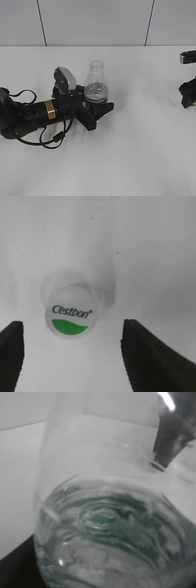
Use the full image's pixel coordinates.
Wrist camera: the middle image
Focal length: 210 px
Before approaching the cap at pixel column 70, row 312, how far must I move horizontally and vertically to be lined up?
Left by 0.2 centimeters / up by 1.5 centimeters
